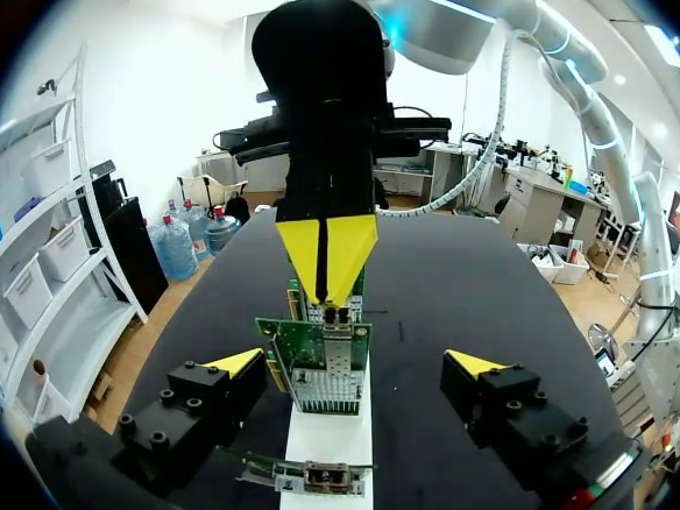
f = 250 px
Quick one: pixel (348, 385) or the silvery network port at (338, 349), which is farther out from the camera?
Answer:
pixel (348, 385)
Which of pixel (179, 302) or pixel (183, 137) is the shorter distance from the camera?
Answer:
pixel (179, 302)
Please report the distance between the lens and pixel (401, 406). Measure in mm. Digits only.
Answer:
214
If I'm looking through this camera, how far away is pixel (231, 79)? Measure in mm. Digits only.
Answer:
2303
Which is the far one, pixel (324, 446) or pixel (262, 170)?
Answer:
pixel (262, 170)
